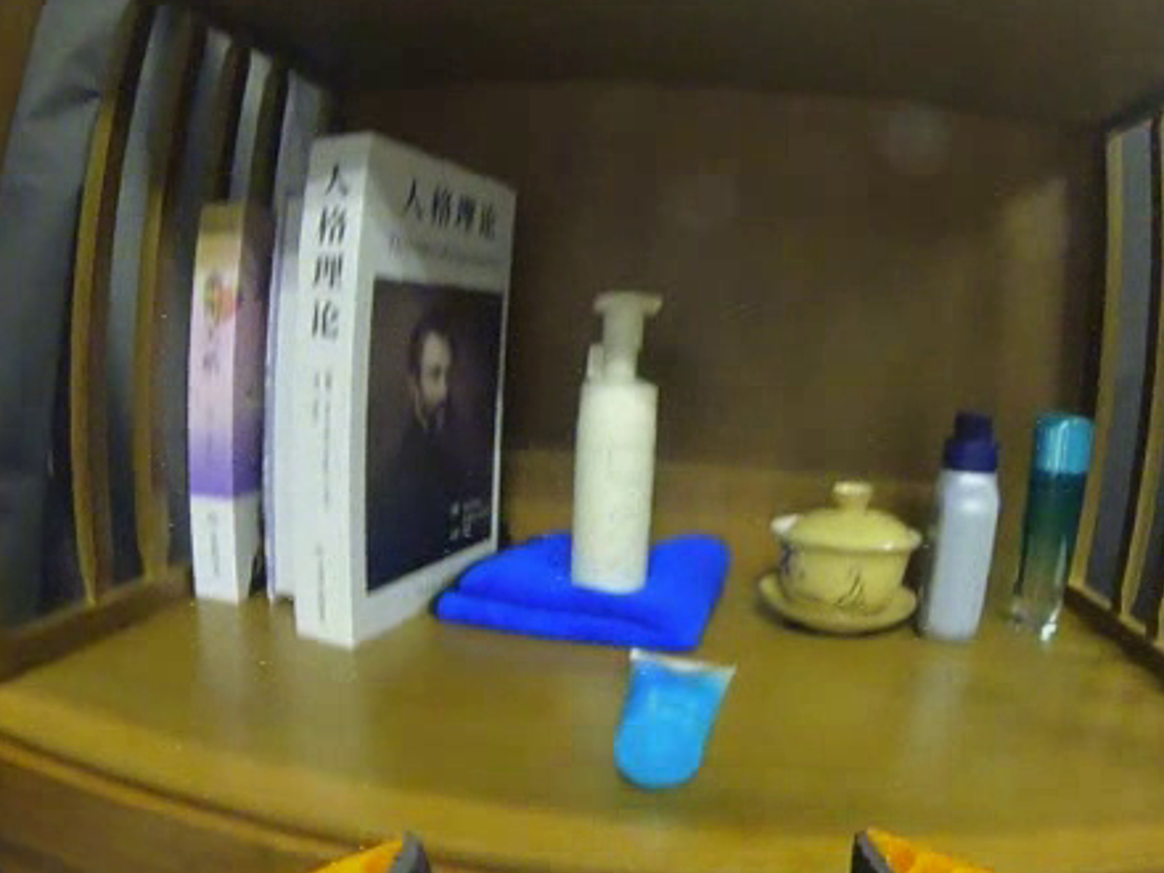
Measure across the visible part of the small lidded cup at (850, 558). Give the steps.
Real size ≈ 6.8 cm
Opposite edges: (778, 552), (910, 563)
Size in the image = √((910 − 778)² + (563 − 552)²) = 132 px
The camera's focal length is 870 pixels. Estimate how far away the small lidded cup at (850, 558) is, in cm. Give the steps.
Distance from the camera = focal length × real size ÷ size in the image = 870 × 6.8 ÷ 132 = 44.8 cm
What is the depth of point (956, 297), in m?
0.513
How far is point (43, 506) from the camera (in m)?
0.786
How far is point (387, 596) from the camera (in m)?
0.406
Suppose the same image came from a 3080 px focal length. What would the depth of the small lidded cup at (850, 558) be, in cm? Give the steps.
Distance from the camera = focal length × real size ÷ size in the image = 3080 × 6.8 ÷ 132 = 158.7 cm
